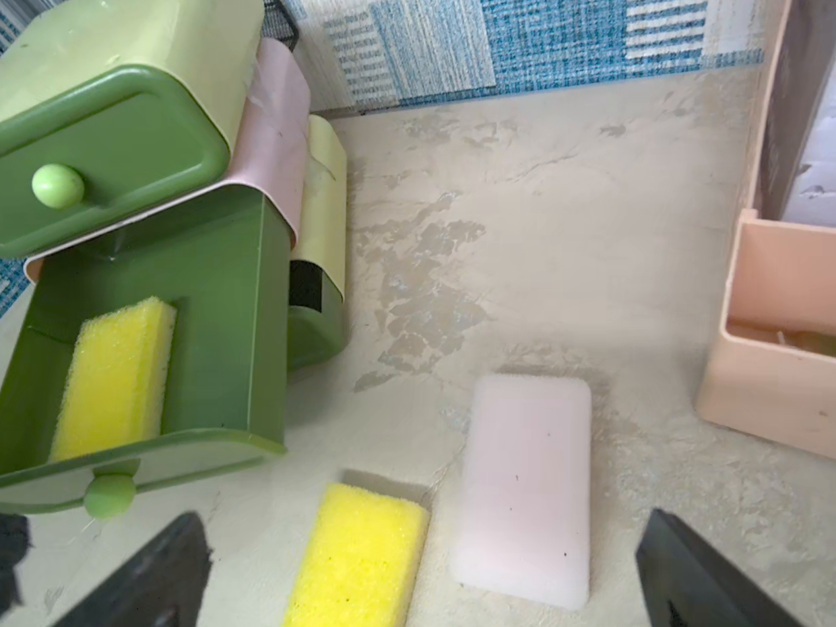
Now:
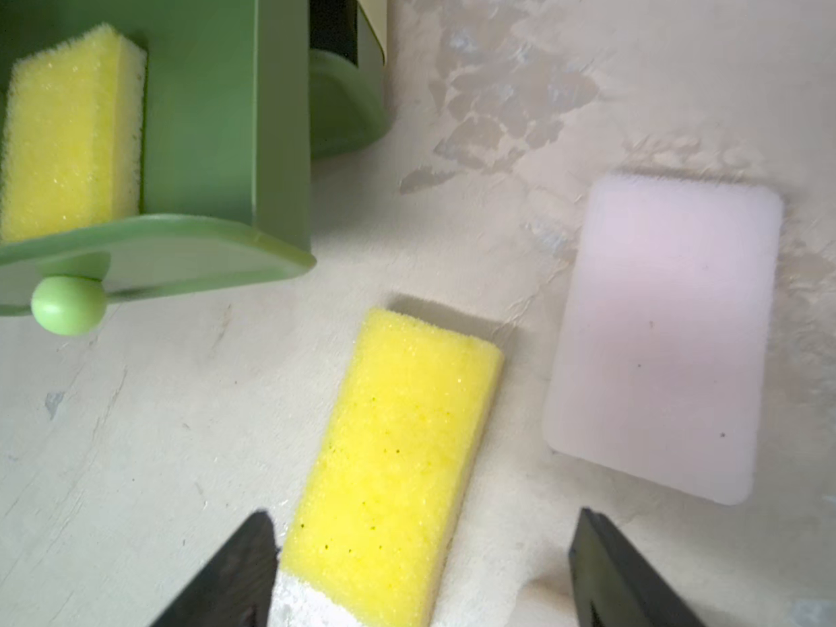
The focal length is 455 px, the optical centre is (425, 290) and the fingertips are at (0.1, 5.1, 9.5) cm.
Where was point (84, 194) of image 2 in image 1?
[125, 413]
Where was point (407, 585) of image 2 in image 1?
out of view
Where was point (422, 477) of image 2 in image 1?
[365, 619]
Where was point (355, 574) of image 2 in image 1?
out of view
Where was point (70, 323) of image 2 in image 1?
[109, 509]
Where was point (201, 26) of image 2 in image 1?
[217, 292]
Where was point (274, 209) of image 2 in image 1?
[261, 417]
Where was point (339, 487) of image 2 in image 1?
out of view
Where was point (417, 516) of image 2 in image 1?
out of view
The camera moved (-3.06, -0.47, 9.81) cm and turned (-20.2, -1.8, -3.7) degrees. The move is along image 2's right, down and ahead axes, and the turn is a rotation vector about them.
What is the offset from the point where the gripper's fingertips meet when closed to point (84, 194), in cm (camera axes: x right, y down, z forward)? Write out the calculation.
Match in image 1: (125, 413)
Lens distortion: small
With the camera's turn undone = (125, 413) rotated by (20.2, 1.8, 3.7) degrees = (150, 231)
Disparity in x = 150 - 84 = 66 px
Pixels from centre = 150 - 425 = -275 px
Depth = (focal length · move right - pixels from centre · move ahead) / disparity = (455 · (-3.06) - (-275) · 9.81) / 66 = (-1392.3 - (-2697.75)) / 66 = 1305.45 / 66 = 19.8 cm
Right of the camera ≈ -14.9 cm
Down from the camera ≈ -3.9 cm
Offset = (right, down, depth) - fingertips = (-14.9, -3.9, 19.8) - (0.1, 5.1, 9.5) = (-15.0, -9.0, 10.3) cm
Is that point where the fingertips would close? no
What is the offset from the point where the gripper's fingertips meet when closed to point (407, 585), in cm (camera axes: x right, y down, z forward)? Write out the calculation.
Match in image 1: out of view, so can't triangulate
Depth by eye ≈ 18.2 cm
Right of the camera ≈ -0.7 cm
Down from the camera ≈ 11.0 cm
Offset = (right, down, depth) - fingertips = (-0.7, 11.0, 18.2) - (0.1, 5.1, 9.5) = (-0.8, 5.9, 8.7) cm
Is that point where the fingertips would close? no
